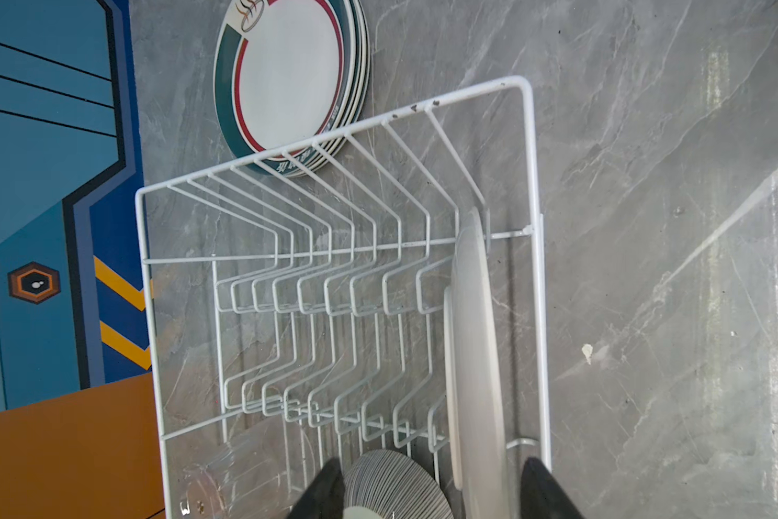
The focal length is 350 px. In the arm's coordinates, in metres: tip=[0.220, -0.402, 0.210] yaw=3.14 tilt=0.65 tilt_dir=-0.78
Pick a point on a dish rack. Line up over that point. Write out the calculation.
Dish rack: at (328, 269)
Going straight down, the gripper lands at: (551, 345)
Error right in the picture: about -0.211 m
Error up in the picture: about 0.054 m
Picture right, in the arm's axes = (cos(yaw), sin(yaw)) = (cos(3.14), sin(3.14)) = (-1.000, 0.002)
Picture up, in the arm's axes = (-sin(yaw), cos(yaw)) = (-0.002, -1.000)
Move = error right * picture right + error up * picture up = -0.211 * (-1.000, 0.002) + 0.054 * (-0.002, -1.000) = (0.211, -0.054) m
Goal = tip + move = (0.220, -0.402) + (0.211, -0.054) = (0.431, -0.456) m
Distance to move = sqrt(0.211^2 + (-0.054)^2) = 0.218 m
Lined up before moving (within 0.02 m)? 0.218 >= 0.02, so no
